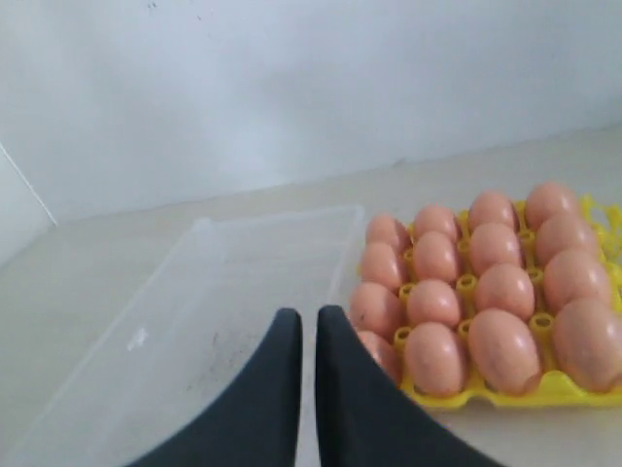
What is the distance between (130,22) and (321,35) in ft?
0.915

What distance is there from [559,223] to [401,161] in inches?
13.82

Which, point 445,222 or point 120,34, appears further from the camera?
point 120,34

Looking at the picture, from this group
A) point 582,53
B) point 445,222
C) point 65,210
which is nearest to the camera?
point 445,222

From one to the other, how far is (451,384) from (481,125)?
0.417 m

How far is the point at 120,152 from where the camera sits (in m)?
0.839

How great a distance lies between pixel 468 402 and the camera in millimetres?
341

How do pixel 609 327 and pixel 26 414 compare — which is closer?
pixel 609 327

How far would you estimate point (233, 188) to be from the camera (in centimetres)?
81.1

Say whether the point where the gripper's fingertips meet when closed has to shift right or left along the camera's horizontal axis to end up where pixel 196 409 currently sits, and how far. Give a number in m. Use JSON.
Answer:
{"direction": "left", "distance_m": 0.100}

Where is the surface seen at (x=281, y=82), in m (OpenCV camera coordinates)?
(-0.040, -0.184, 0.674)

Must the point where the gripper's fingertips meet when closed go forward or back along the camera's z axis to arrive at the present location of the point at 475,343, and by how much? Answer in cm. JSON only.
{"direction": "forward", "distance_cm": 18.5}

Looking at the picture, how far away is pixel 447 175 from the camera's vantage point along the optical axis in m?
0.626

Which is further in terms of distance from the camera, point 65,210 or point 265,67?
point 65,210

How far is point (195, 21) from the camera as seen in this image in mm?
655

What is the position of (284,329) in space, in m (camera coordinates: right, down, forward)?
(-0.005, 0.024, 0.101)

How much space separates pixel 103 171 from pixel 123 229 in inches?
4.54

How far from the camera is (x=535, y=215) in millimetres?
392

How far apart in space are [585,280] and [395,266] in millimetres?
143

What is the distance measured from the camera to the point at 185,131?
772 millimetres

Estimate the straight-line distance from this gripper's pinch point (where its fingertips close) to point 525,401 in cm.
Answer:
23.5

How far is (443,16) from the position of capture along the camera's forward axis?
1.872 feet

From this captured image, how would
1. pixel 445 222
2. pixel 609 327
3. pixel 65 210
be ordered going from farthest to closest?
pixel 65 210 > pixel 445 222 > pixel 609 327

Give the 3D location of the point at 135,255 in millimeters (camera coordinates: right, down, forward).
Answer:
(-272, 66, 752)

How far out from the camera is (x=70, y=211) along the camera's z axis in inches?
38.28

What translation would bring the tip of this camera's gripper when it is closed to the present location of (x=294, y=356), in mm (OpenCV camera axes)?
(-2, -5, -28)

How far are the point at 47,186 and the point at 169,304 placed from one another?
1.697 ft
